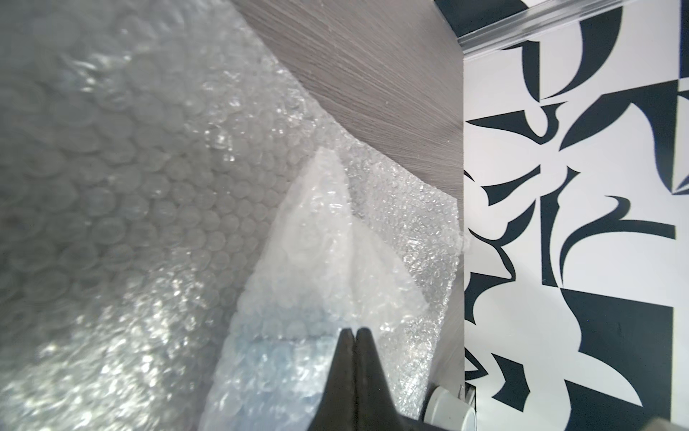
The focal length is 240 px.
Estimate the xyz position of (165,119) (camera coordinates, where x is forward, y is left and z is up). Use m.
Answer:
(0.109, 0.085, 0.037)

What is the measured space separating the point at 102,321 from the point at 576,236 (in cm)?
63.3

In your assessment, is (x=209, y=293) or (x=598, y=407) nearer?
(x=209, y=293)

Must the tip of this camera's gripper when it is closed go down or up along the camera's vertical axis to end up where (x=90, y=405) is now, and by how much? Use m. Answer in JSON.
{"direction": "down", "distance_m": 0.022}

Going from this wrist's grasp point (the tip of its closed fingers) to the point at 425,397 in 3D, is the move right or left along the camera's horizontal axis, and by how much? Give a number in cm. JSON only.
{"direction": "right", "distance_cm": 10.9}

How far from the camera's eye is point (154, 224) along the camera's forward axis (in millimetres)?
108

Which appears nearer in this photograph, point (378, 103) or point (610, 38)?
point (378, 103)

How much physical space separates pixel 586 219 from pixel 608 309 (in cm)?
15.2

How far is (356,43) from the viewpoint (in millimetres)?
224

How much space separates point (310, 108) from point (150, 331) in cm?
15.1

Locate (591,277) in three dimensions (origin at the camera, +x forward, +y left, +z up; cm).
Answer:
(44.1, -44.1, -12.1)

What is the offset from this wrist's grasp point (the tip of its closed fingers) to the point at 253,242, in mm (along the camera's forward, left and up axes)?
(49, 58, 30)

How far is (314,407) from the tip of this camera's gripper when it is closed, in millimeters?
59

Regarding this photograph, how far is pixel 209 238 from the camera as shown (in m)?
0.125

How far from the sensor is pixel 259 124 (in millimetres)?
144

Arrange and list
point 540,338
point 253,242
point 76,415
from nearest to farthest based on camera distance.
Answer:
point 76,415
point 253,242
point 540,338

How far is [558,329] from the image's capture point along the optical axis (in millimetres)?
473

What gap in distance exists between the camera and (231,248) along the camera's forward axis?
13.5cm

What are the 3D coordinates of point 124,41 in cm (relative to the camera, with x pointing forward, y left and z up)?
(9.8, 9.3, 6.3)

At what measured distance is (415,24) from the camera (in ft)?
1.066

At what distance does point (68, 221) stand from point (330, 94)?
0.165 m

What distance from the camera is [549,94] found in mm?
471

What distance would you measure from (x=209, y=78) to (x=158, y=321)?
0.112 metres

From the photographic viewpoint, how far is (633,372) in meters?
0.412

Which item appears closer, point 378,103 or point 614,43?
point 378,103

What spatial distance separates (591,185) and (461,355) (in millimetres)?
391

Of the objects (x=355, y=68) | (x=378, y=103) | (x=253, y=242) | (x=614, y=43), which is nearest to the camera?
(x=253, y=242)
